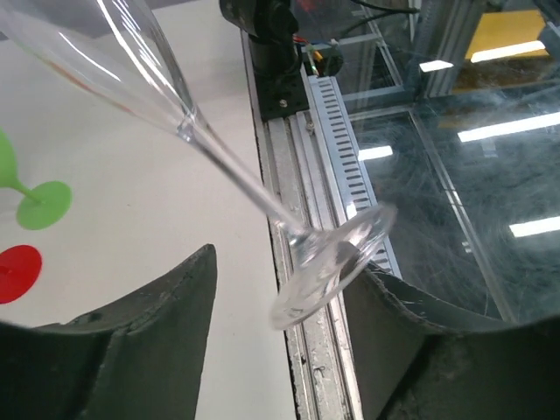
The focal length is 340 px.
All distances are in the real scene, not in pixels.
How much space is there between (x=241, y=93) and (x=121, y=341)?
49.9 cm

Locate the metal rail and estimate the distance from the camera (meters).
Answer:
[302, 175], 0.433 meters

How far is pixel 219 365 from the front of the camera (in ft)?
1.11

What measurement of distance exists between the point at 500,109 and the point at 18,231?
0.66 meters

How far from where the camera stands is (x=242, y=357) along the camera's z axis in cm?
33.9

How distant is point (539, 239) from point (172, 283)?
0.40 metres

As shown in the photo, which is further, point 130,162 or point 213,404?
point 130,162

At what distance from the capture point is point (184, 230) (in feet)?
1.36

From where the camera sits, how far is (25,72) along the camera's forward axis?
0.61 metres

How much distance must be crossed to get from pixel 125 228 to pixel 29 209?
150 mm

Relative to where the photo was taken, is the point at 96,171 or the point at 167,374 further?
the point at 96,171

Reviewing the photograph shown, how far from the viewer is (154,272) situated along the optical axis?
0.39m

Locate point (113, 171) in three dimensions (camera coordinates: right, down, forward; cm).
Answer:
(-23.7, -5.5, 47.3)

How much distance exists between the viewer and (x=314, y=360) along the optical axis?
330 millimetres

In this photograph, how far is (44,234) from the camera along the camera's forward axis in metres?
0.43

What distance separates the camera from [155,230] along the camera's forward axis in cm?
42.0

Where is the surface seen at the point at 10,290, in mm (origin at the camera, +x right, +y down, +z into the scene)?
(-324, 95, 400)

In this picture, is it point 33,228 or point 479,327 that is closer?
point 479,327
